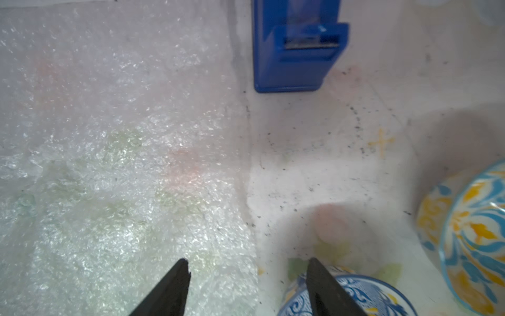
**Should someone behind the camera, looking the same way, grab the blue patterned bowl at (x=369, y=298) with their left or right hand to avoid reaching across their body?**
Right

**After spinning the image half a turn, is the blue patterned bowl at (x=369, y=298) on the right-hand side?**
No

